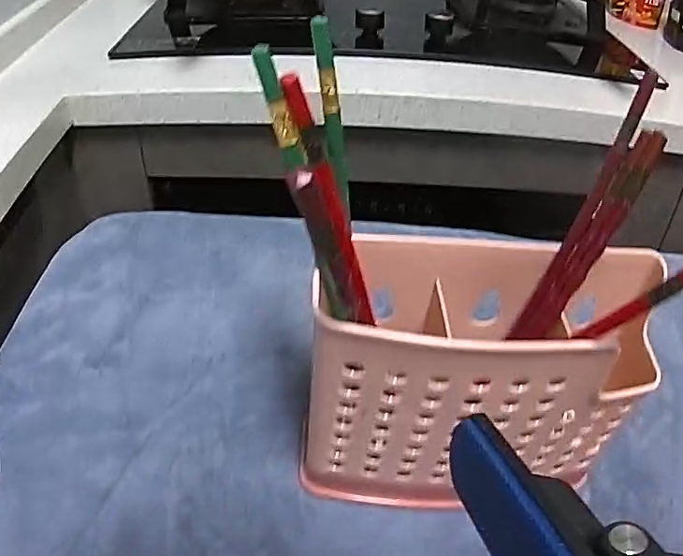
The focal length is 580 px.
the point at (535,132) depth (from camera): 62.1 centimeters.
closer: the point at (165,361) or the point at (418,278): The point at (418,278).
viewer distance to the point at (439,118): 61.0 centimeters.
